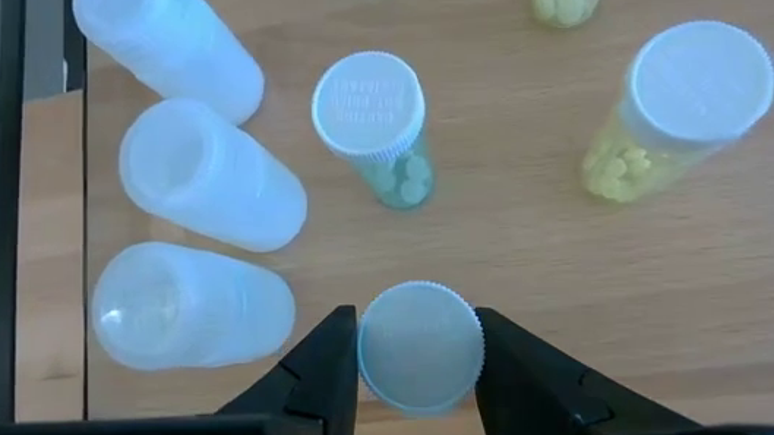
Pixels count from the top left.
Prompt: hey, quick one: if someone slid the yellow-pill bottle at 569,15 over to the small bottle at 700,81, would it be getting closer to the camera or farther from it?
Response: closer

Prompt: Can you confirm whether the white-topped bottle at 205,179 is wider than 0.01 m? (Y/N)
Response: Y

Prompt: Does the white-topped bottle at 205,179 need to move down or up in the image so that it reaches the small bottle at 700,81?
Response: up

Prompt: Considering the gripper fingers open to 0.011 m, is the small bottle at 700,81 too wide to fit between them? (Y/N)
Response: Y

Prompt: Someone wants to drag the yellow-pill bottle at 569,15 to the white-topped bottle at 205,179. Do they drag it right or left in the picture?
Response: left

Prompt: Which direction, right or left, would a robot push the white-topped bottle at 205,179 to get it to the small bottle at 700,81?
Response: right

